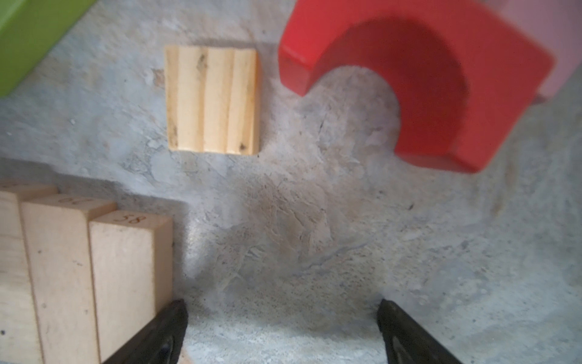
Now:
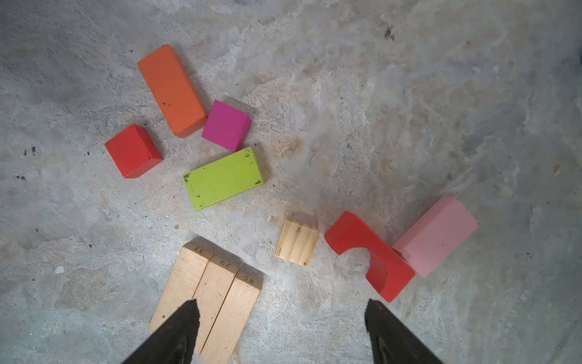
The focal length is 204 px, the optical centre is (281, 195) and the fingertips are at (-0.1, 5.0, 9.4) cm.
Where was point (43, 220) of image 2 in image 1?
out of view
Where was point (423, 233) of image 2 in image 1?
out of view
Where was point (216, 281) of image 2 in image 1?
[58, 239]
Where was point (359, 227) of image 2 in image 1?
out of view
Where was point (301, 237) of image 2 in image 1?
[216, 80]
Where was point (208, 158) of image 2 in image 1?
out of view
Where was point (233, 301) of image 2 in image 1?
[109, 272]
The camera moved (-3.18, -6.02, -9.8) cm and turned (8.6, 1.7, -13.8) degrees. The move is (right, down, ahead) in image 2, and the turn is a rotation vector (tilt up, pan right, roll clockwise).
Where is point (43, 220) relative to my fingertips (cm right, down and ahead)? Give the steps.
In image 1: out of view, so can't triangulate
Estimated depth ~ 18.6 cm
Right of the camera ~ -21.8 cm
Down from the camera ~ 2.0 cm
Offset = (right, down, depth) - fingertips = (-21.8, 2.0, 18.6) - (-0.1, 5.0, 9.4) = (-21.7, -3.0, 9.2) cm
Between the fingers? no
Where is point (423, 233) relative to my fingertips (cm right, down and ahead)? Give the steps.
In image 1: out of view, so can't triangulate
Estimated depth ~ 16.3 cm
Right of the camera ~ 11.4 cm
Down from the camera ~ 2.8 cm
Offset = (right, down, depth) - fingertips = (11.4, 2.8, 16.3) - (-0.1, 5.0, 9.4) = (11.5, -2.2, 6.9) cm
Between the fingers? no
